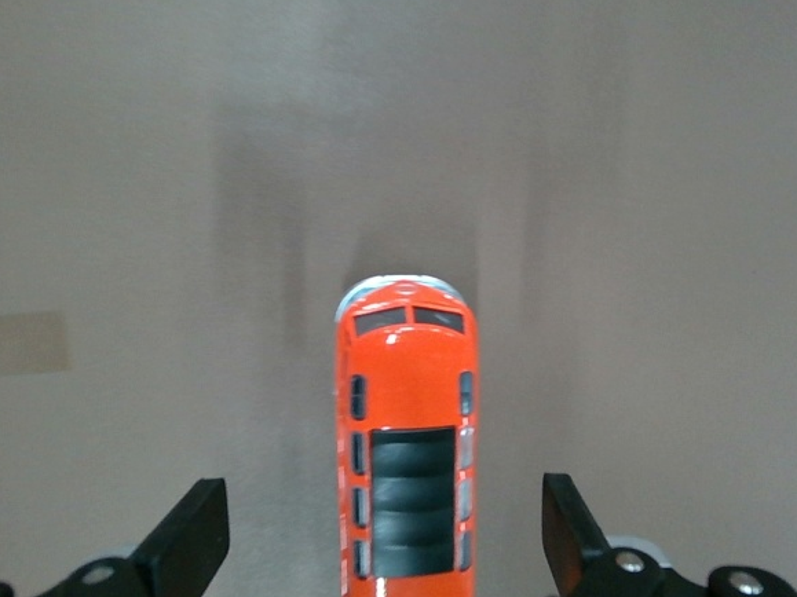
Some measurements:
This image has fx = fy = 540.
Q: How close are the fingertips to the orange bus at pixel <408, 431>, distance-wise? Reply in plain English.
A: The separation between the fingertips and the orange bus at pixel <408, 431> measures 0.7 in.
